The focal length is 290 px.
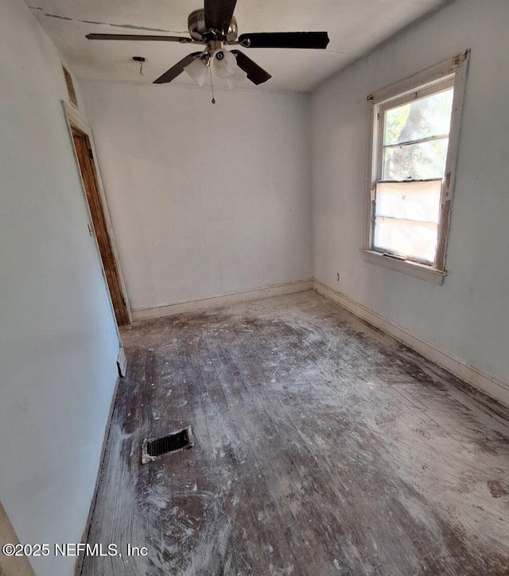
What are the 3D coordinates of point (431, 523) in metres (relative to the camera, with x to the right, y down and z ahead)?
(0.80, 1.06, 1.29)

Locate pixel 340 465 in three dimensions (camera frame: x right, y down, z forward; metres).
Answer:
(0.48, 0.98, 1.58)

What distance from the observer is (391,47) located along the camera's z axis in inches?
91.2

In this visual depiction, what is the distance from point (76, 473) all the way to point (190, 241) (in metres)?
2.66

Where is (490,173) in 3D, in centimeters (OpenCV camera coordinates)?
(149, -72, 180)

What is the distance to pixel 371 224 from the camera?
292 cm

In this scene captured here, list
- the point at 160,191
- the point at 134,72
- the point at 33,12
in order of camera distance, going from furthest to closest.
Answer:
1. the point at 160,191
2. the point at 134,72
3. the point at 33,12

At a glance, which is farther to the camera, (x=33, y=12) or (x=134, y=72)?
(x=134, y=72)

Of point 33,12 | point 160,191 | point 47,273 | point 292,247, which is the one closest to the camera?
point 47,273

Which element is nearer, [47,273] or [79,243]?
[47,273]

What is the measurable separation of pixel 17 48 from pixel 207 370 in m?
2.38

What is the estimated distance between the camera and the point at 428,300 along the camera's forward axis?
2.39 meters

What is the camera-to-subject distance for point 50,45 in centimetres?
202

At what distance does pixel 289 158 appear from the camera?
12.1ft

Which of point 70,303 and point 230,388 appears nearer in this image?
point 70,303

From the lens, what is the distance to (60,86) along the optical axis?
213 centimetres

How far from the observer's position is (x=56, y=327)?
4.54 ft

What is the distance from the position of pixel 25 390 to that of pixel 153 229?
8.56 ft

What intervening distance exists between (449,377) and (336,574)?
1.65 m

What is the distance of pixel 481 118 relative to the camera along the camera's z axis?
1792mm

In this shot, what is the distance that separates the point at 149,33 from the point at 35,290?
1.99 metres

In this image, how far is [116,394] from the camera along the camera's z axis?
2.27 meters

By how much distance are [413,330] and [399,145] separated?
5.31 ft
